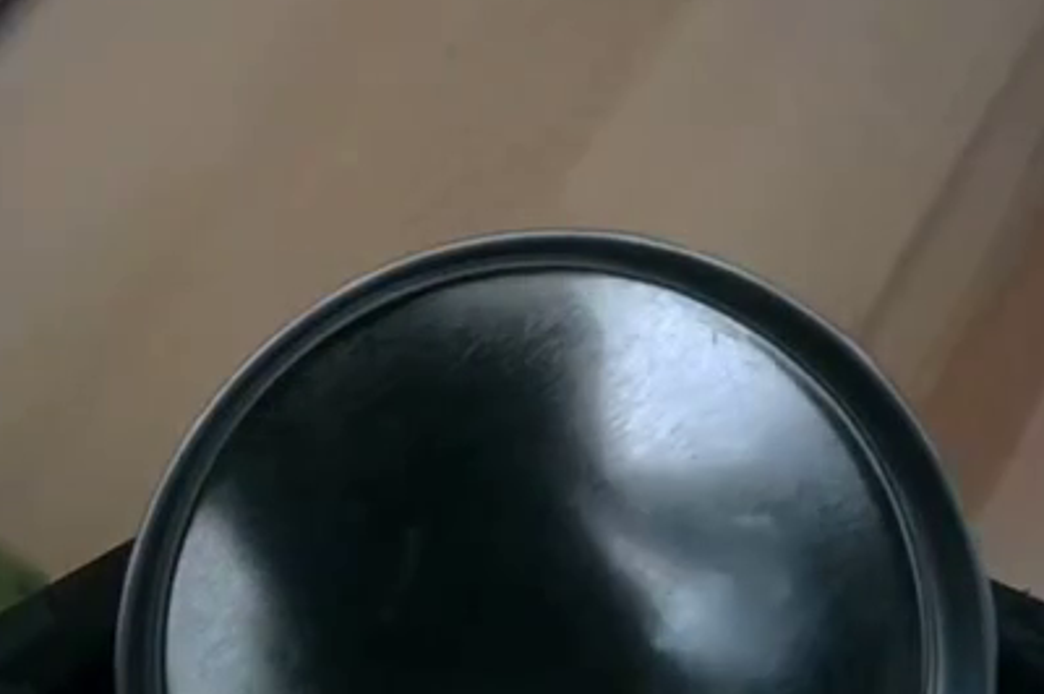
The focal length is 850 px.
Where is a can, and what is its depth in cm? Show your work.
Pixel: (552, 557)
Opposite edges: (137, 545), (969, 545)
Apparent size = 969 - 137 = 832 px
Actual size ≈ 8.1 cm
Depth = focal length · actual size / apparent size = 850 · 8.1 / 832 = 8.3 cm
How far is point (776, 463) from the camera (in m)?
0.083
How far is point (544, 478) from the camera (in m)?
0.085
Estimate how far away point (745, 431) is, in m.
0.084
